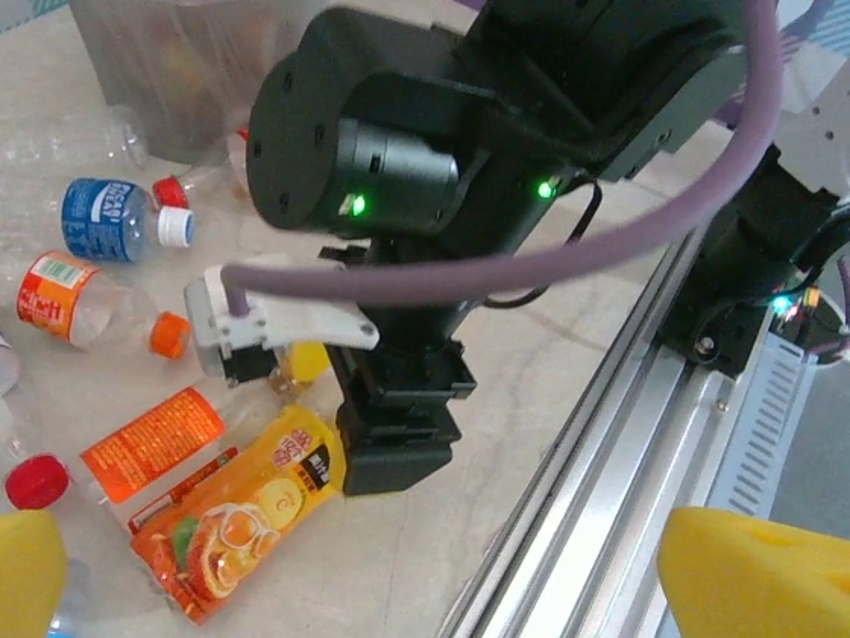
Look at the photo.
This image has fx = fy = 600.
Q1. Forward gap along the tool axis between gripper tips and the juice bottle at (236, 511)? Use inches. No need to be exact.
A1. 7 inches

Q2. After a 8.6 inches push forward along its pointing axis, is the end effector still shy of the bin at (190, 40)? (Y/N)
A2. Y

Q3. How much should the claw move across and up or down to aim at the bin at (190, 40)? Use inches. No need to be exact.
A3. 5 inches to the left, 2 inches up

Q4. Is the gripper more to the left than the juice bottle at (236, 511) is? (Y/N)
A4. N

